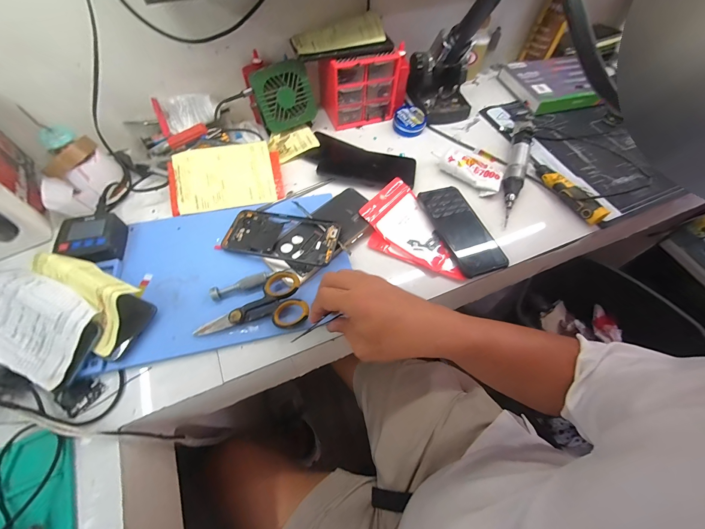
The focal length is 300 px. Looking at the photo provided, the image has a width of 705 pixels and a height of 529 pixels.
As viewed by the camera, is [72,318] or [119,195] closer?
[72,318]

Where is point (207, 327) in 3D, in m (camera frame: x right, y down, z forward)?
(-0.179, 0.078, 0.367)

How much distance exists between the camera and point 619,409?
0.255 m

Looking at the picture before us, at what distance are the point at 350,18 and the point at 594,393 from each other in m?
0.639

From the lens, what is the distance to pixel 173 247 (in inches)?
17.04

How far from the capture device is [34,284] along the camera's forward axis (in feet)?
1.132

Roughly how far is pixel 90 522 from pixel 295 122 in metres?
0.592

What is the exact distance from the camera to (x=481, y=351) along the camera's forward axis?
1.037 ft

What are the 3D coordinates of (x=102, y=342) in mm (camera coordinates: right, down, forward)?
(-285, 89, 338)

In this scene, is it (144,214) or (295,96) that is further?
(295,96)

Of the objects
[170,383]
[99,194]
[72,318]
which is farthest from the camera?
[170,383]

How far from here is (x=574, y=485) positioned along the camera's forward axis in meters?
0.241

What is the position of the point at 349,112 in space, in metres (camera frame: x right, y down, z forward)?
(-0.006, -0.301, 0.588)

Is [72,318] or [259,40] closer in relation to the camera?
[72,318]

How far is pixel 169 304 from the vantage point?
0.382 metres

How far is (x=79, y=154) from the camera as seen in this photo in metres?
0.447

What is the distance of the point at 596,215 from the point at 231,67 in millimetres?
652

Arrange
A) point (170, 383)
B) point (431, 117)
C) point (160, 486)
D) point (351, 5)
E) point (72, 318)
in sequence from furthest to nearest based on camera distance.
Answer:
point (170, 383) > point (431, 117) > point (351, 5) > point (160, 486) > point (72, 318)

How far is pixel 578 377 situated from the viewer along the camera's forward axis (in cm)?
32.5

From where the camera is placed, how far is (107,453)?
12.07 inches

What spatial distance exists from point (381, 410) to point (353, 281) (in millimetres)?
359

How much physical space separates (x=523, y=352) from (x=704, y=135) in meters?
0.808

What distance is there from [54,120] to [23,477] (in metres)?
0.504
